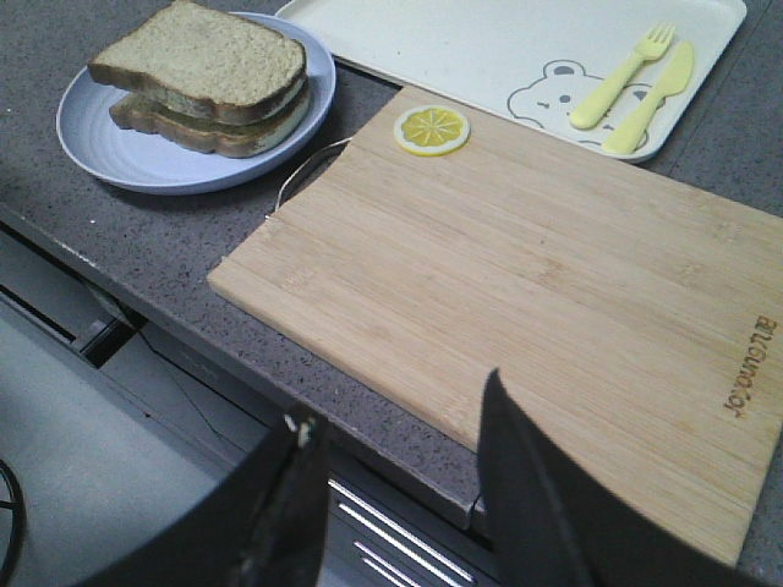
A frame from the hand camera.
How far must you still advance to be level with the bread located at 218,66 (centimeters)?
39.3 centimeters.
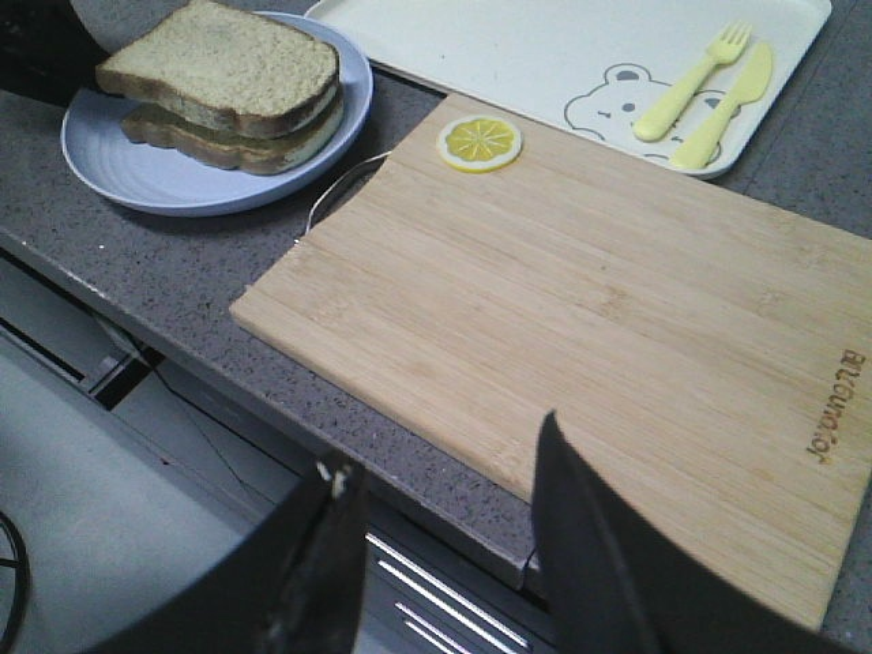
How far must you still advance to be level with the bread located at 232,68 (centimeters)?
39.5 centimeters.
